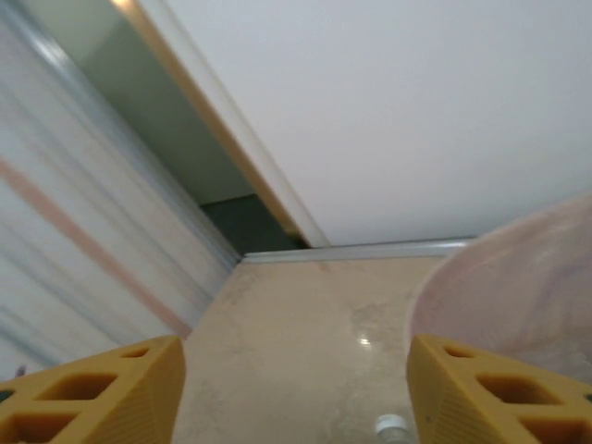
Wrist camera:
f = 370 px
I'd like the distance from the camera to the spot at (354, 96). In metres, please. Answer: It's about 0.644 m away.
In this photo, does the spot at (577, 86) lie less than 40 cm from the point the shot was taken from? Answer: Nope.
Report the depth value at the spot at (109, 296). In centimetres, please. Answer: 85.6 cm from the camera.
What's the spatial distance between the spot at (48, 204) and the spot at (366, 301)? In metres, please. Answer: About 0.701 m apart.
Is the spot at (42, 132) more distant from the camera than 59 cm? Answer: Yep.
